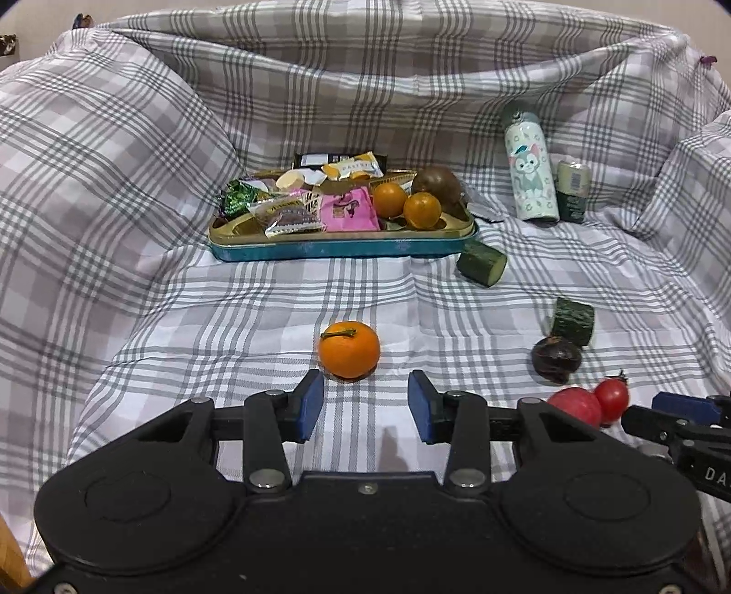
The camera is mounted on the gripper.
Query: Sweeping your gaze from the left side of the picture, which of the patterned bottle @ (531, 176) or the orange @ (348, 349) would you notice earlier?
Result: the orange
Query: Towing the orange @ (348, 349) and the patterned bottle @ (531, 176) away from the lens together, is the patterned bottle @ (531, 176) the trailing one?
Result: no
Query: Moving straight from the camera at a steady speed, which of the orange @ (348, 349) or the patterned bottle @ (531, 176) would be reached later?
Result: the patterned bottle
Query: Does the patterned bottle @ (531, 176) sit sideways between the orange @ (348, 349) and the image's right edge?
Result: yes
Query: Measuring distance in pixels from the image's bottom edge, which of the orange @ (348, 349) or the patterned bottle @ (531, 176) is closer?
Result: the orange
